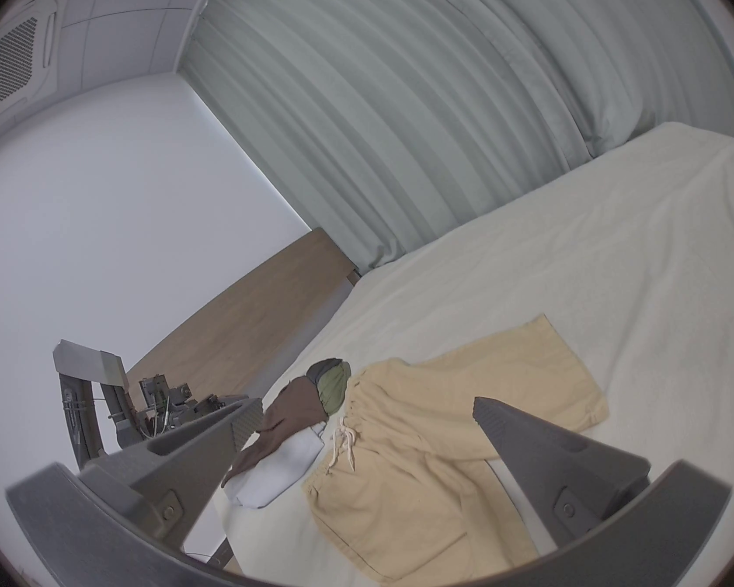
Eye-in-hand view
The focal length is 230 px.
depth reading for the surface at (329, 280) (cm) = 143.1
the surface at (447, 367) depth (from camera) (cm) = 39.5
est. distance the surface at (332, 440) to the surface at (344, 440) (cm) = 7.7
